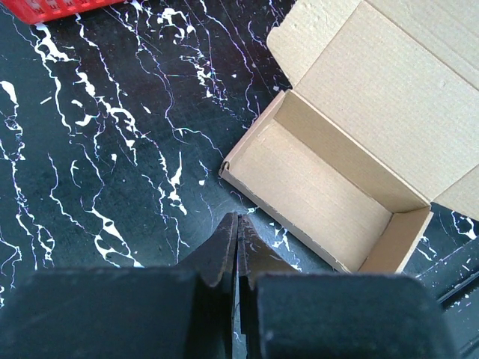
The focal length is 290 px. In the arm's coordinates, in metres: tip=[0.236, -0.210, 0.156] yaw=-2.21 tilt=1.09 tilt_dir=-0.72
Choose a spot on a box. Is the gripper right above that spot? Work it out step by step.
Box: at (348, 157)
Going straight down, the gripper lands at: (215, 232)
Error right in the image ≈ 0.128 m
Error up in the image ≈ 0.075 m
Image right, in the arm's axes = (cos(yaw), sin(yaw)) = (cos(-2.21), sin(-2.21)) = (-0.597, -0.803)
Image up, in the arm's axes = (-sin(yaw), cos(yaw)) = (0.803, -0.597)
Move = error right × image right + error up × image up = 0.128 × (-0.597, -0.803) + 0.075 × (0.803, -0.597) = (-0.016, -0.148) m
Target = tip + move = (0.236, -0.210) + (-0.016, -0.148) = (0.220, -0.358) m
Distance to move = √((-0.016)² + (-0.148)²) = 0.149 m
Lined up (within 0.02 m)? 0.149 ≥ 0.02, so no
